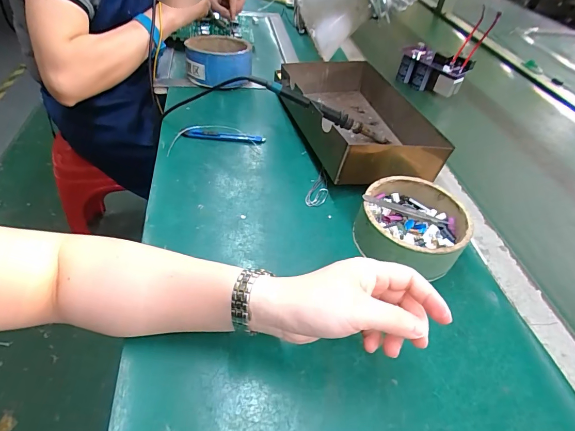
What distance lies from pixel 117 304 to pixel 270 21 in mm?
952

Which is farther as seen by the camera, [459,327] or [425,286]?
[459,327]

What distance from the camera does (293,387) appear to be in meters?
0.298

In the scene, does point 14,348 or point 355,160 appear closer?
point 355,160

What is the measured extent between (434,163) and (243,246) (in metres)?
0.285

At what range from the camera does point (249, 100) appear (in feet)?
2.169

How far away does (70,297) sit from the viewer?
293 millimetres

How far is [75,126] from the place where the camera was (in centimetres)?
80.8

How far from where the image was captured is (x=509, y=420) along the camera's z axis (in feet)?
0.965

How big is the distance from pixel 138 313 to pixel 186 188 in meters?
0.204

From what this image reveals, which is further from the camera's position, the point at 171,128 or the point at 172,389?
the point at 171,128

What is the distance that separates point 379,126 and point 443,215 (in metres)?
0.238

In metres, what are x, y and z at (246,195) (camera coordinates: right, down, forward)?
(-0.054, -0.027, 0.466)

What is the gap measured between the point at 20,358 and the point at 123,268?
1.018 m

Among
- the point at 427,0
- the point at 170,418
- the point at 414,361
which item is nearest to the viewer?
the point at 170,418

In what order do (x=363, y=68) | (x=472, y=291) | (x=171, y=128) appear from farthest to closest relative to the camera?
(x=363, y=68) > (x=171, y=128) > (x=472, y=291)

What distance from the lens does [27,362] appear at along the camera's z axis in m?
1.000

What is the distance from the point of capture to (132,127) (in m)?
0.854

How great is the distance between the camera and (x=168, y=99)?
69.6 centimetres

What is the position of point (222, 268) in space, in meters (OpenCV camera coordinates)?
(-0.054, 0.044, 0.289)

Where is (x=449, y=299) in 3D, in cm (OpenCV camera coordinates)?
(17.4, 9.0, 37.5)

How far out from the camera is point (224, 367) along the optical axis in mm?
308
